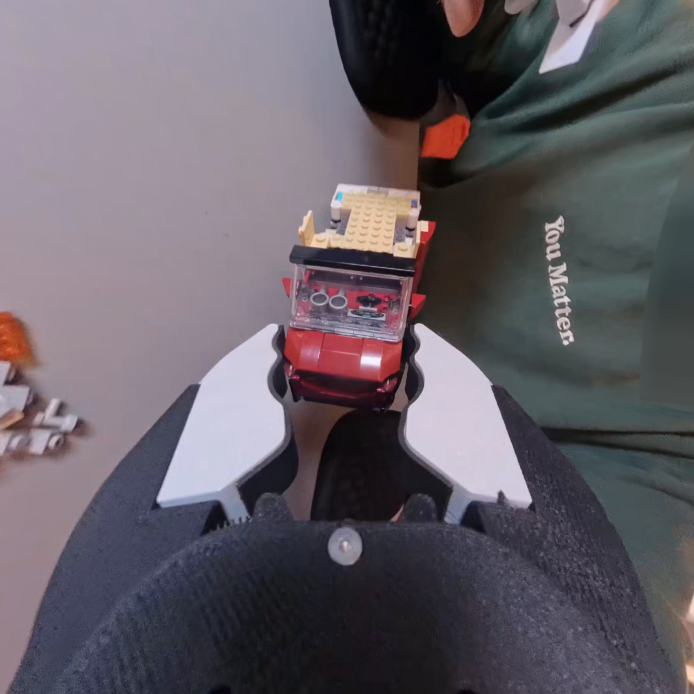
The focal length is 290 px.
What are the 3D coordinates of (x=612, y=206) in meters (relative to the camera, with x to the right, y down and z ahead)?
(0.213, -0.113, 0.233)

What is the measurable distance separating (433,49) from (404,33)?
2.89 inches

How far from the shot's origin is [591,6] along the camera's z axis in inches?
3.56

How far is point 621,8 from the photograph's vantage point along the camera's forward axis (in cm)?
26.0

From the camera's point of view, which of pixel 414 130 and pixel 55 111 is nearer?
pixel 55 111

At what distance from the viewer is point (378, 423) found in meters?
0.296

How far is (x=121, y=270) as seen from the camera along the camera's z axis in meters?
0.131

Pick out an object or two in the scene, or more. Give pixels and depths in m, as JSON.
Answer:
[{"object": "grey table", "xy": [150, 150], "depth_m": 0.136}, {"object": "lego truck", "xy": [375, 225], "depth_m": 0.137}]

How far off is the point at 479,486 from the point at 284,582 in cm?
4.3

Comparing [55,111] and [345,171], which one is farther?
[345,171]

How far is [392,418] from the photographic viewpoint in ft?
1.068

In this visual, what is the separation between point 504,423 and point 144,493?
0.287 ft

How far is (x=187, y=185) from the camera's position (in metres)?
0.149

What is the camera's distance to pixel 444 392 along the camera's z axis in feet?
0.291

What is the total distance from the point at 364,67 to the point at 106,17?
182mm

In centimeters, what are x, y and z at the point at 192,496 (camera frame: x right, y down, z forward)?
(-3.2, 3.1, 6.1)

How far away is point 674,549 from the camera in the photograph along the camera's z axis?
0.232 m

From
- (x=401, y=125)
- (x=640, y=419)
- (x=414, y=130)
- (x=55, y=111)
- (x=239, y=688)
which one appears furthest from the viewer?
(x=414, y=130)
